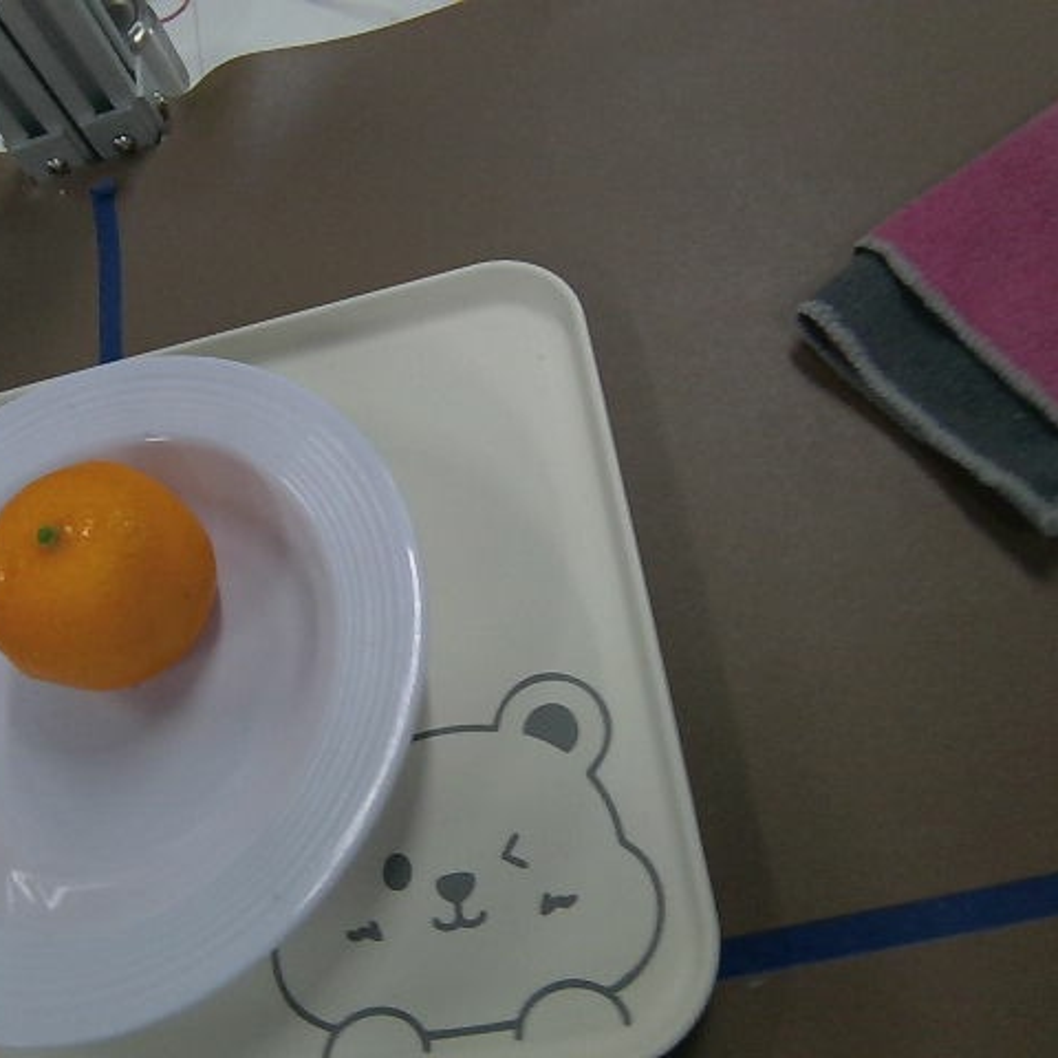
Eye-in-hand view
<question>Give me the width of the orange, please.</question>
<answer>2.7 inches.</answer>
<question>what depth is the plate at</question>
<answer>11.7 inches.</answer>
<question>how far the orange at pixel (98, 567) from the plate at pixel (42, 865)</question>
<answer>3.6 inches.</answer>
